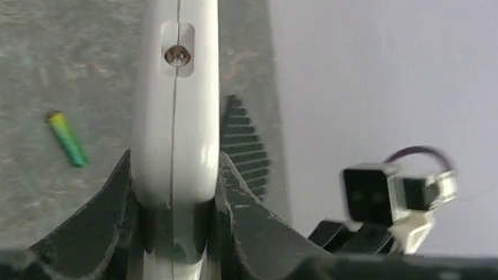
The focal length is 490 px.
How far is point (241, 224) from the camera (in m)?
0.092
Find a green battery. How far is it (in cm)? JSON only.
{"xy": [57, 122], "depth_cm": 32.6}
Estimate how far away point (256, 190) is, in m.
0.624
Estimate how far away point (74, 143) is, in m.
0.338
